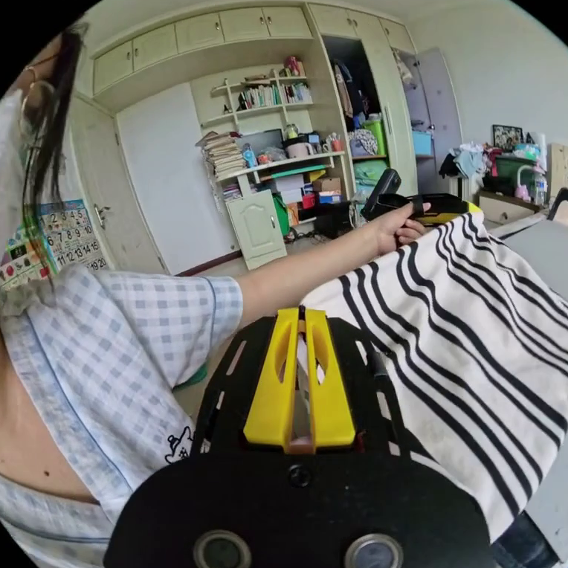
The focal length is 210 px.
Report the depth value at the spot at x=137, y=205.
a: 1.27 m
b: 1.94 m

b

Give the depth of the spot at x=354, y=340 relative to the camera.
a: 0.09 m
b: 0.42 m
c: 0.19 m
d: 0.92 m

a

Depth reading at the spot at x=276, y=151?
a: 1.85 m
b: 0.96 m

a

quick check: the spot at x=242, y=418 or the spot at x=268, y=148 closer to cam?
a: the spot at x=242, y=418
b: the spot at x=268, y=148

a

